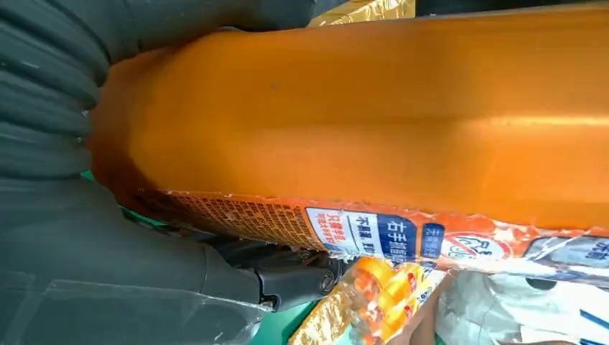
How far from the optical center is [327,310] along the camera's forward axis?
0.481 metres

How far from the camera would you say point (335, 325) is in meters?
0.521

